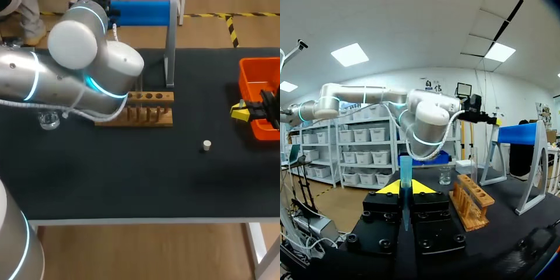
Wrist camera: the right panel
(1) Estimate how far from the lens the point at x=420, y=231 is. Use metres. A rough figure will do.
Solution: 0.07
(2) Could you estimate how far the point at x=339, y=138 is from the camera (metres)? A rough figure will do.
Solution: 2.12
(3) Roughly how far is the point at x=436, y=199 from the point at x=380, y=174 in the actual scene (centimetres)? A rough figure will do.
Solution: 228
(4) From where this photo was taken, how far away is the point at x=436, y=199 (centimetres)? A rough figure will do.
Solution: 10
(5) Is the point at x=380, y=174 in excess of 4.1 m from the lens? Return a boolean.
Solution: false
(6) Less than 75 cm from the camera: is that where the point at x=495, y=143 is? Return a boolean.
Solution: true
